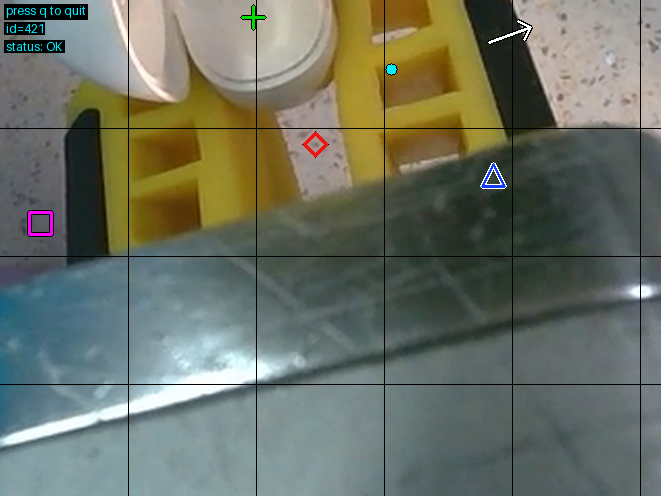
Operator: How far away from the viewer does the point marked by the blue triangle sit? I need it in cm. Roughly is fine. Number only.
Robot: 6
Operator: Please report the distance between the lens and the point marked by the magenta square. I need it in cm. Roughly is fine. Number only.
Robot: 31
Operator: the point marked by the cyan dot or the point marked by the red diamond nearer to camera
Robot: point marked by the cyan dot
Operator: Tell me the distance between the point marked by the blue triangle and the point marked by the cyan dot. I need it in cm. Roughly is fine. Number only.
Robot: 5
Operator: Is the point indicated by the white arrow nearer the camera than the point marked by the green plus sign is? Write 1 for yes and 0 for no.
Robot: 0
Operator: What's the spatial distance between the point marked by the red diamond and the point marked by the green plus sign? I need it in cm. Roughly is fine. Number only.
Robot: 18
